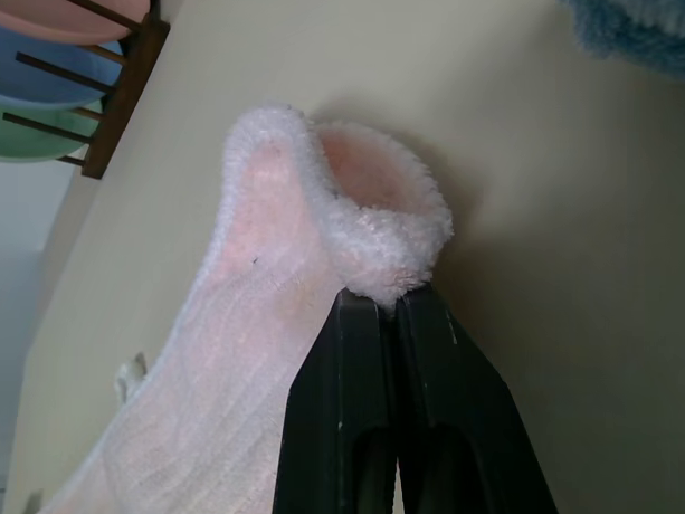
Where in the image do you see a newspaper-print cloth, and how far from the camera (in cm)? I can't see the newspaper-print cloth here.
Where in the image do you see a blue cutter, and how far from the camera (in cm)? I can't find the blue cutter in this picture.
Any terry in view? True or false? True
